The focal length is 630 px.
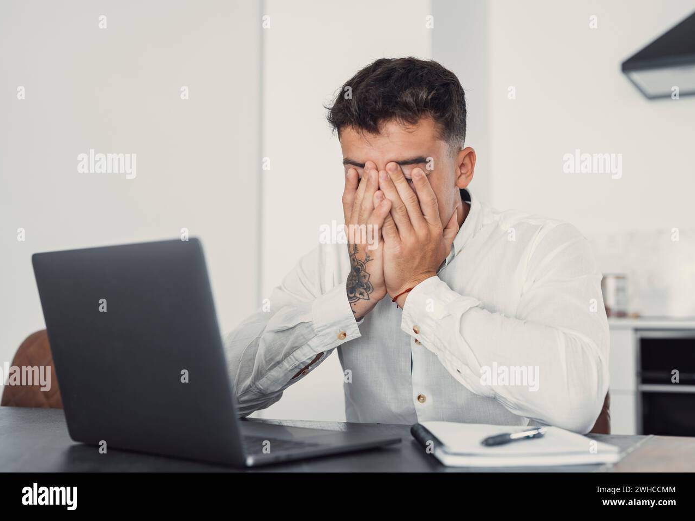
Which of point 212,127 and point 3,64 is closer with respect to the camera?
point 3,64

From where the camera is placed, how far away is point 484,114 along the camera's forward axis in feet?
10.6

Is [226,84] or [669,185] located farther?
[669,185]

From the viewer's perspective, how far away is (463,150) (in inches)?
48.4

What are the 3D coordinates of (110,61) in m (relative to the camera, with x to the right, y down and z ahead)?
(-0.77, -0.65, 2.05)

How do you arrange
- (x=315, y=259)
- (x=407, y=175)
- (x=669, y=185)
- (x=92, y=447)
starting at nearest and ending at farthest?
(x=92, y=447) → (x=407, y=175) → (x=315, y=259) → (x=669, y=185)

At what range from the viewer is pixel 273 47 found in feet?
7.71

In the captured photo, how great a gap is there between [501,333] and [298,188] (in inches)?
57.6

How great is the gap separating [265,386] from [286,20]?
66.3 inches

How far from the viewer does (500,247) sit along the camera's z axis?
1195mm

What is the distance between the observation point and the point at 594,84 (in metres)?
3.17

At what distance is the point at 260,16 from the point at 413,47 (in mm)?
743

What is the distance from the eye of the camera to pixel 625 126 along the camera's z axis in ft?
10.2

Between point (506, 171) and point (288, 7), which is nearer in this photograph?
point (288, 7)

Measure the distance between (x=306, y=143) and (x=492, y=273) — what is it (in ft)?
4.17

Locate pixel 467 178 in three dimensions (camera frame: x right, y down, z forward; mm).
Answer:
(241, -165, 1254)

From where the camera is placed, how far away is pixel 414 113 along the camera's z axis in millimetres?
1106

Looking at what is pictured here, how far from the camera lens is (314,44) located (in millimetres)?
2305

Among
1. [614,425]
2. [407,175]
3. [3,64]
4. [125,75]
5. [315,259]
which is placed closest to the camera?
[407,175]

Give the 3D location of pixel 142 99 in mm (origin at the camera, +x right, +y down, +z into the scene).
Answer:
(-708, -556, 2162)

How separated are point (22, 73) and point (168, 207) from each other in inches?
25.1

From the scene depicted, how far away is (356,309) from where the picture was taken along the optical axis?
104cm

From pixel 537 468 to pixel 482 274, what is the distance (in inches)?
25.3
